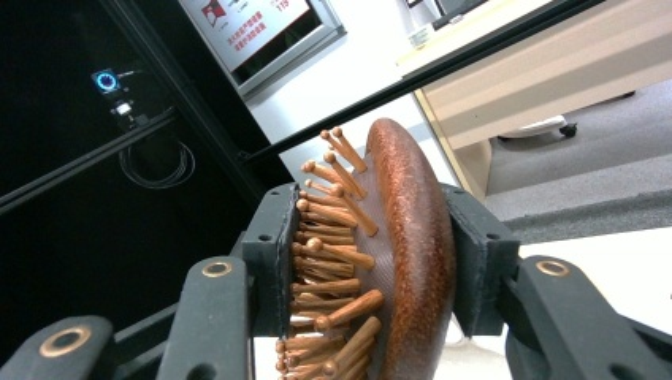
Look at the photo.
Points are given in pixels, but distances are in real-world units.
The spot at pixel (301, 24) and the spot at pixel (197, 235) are 0.9m apart.
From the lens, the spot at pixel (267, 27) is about 1.3m away.
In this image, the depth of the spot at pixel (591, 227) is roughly 1.1m.
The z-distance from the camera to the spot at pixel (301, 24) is 1.3m.
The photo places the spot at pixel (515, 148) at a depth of 1.7m.
